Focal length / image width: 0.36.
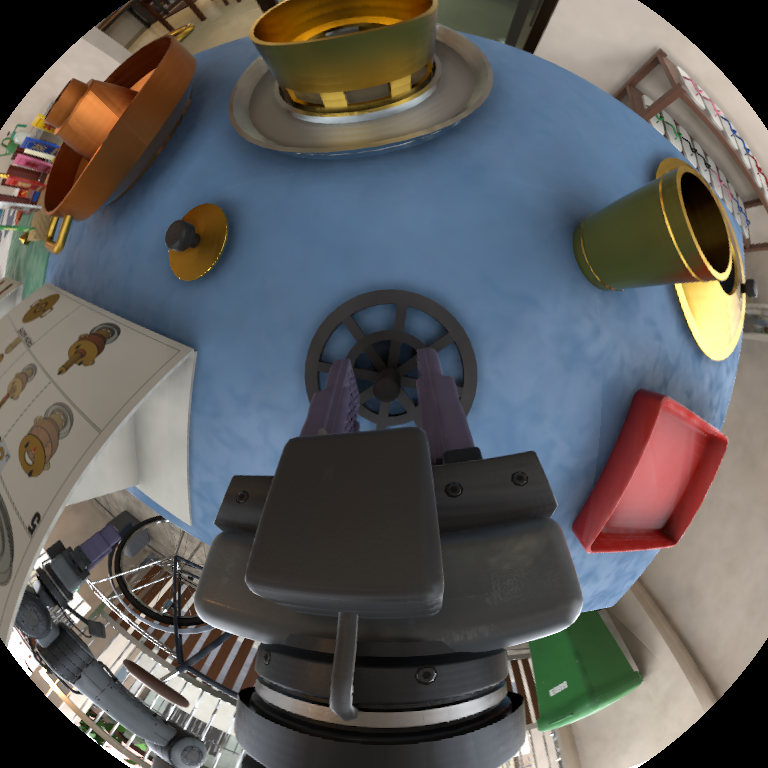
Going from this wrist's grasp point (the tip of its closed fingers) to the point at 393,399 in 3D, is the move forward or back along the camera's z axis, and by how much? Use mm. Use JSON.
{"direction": "back", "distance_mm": 19}

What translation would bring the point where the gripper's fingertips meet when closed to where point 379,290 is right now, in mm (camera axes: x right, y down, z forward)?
(-4, -50, 1)

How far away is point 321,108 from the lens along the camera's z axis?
0.399 feet

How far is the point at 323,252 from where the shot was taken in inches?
6.35

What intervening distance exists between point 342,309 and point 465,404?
0.315ft

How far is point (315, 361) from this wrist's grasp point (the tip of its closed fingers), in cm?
4.7

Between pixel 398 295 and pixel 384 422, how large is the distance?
7.9 cm

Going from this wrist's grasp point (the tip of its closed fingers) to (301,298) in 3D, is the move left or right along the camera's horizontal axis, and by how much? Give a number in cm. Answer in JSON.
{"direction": "left", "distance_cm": 5.5}

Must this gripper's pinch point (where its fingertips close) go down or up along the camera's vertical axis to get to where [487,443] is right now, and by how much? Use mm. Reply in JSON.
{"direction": "down", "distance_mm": 46}

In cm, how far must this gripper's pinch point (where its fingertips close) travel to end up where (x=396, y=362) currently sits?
1.3

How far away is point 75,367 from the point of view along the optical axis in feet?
0.40

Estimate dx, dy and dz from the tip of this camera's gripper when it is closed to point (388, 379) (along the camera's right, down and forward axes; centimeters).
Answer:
(0.1, 0.3, -2.1)

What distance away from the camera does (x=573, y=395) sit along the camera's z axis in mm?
166

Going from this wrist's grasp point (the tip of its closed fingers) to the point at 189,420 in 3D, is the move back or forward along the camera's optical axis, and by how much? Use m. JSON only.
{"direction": "forward", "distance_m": 0.035}

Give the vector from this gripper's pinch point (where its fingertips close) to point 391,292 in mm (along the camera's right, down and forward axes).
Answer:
(3, -49, 1)

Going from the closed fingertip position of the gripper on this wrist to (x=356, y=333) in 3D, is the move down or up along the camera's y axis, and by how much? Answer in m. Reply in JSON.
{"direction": "up", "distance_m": 0.025}

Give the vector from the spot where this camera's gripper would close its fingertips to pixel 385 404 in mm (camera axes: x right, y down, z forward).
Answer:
(-1, 18, 14)

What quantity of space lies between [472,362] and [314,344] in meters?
0.10

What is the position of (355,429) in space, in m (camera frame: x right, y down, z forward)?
(-0.014, 0.023, 0.137)

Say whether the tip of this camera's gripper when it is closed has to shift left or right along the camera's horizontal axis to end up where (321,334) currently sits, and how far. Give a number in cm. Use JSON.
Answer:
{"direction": "left", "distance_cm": 4.0}
